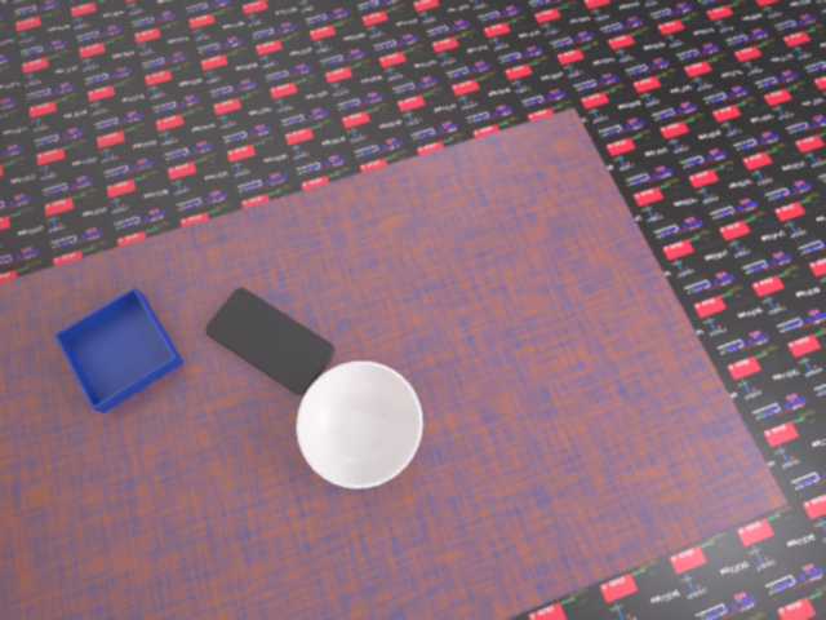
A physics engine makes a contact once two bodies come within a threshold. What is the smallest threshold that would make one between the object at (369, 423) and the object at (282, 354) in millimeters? 26
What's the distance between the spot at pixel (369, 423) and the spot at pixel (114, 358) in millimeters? 334
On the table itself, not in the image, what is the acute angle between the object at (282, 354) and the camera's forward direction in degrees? 57
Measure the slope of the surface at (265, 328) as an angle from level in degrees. 0
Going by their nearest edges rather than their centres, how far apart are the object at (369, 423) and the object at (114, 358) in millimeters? 171
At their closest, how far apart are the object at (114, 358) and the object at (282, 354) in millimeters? 42
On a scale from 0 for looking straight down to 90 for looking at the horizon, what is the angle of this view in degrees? 19
